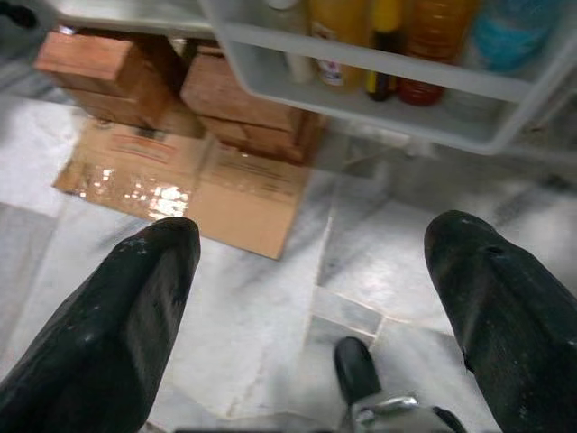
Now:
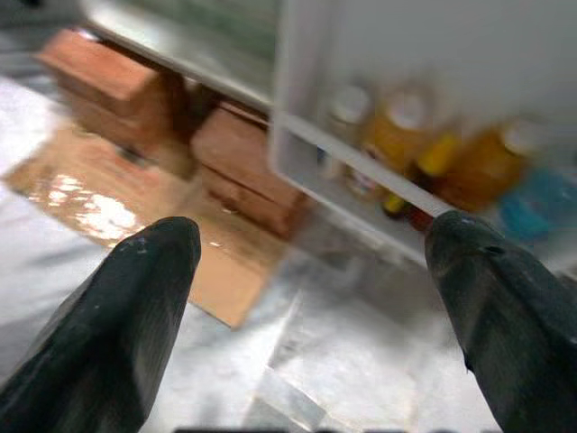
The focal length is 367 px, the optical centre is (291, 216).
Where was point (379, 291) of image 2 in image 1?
[413, 189]
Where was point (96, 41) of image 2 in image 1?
[75, 33]
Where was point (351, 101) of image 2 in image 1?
out of view
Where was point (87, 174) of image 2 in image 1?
[117, 160]
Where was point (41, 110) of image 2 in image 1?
[66, 117]
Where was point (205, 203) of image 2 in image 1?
[222, 153]
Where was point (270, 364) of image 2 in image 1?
[318, 284]
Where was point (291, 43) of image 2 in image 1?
out of view
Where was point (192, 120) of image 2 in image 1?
hidden
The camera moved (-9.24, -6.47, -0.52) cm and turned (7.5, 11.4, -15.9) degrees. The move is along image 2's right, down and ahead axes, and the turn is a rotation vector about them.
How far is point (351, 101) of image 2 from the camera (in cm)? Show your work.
Same point in image 1: out of view, so can't triangulate
Depth: about 39.2 cm
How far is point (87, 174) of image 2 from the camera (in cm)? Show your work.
Same point in image 1: (117, 160)
Lens distortion: small
With the camera's turn undone = (117, 160) rotated by (-7.5, -11.4, 15.9) degrees = (42, 144)
Shift in x = 42 - 87 = -45 px
Pixels from centre = 42 - 291 = -249 px
Depth = (focal length * move right - pixels from centre * move ahead) / shift = (367 * (-9.24) - (-249) * (-0.52)) / (-45) = (-3391.08 - 129.48) / (-45) = -3520.56 / (-45) = 78.2 cm
